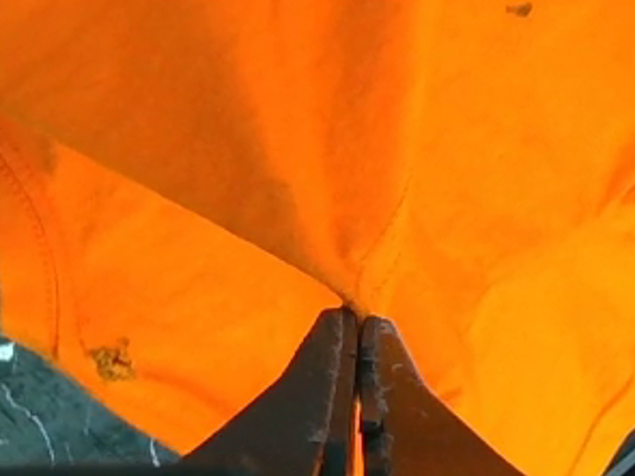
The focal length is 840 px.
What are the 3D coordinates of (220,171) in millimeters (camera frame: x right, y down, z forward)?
(-28, -19, 245)

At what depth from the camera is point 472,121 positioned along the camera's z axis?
12.00 inches

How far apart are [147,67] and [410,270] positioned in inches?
4.79

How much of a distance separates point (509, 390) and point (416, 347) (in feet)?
0.20

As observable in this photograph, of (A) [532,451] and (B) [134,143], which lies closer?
(B) [134,143]

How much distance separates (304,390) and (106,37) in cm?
15.9

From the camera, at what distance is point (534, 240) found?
1.083ft

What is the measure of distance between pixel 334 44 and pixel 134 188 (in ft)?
0.24

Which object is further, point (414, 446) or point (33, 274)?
point (33, 274)

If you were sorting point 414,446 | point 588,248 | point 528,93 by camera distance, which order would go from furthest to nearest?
point 588,248
point 528,93
point 414,446

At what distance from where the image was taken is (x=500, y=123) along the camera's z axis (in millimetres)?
310

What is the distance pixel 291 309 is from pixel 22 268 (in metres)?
0.09

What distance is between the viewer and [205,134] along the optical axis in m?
0.24

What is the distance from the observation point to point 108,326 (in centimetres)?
25.8

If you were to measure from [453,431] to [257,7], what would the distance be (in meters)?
0.18

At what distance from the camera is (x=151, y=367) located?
0.885 feet

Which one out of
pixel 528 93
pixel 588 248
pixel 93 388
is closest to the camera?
pixel 93 388

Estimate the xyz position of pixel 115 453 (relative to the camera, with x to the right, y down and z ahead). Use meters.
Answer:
(-0.066, 0.071, 0.282)

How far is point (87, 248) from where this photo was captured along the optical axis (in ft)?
0.83

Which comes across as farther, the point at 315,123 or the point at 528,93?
the point at 528,93

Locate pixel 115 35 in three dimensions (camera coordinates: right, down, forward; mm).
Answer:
(-56, -56, 235)

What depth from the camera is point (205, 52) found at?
24.1 centimetres

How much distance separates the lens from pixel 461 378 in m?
0.32
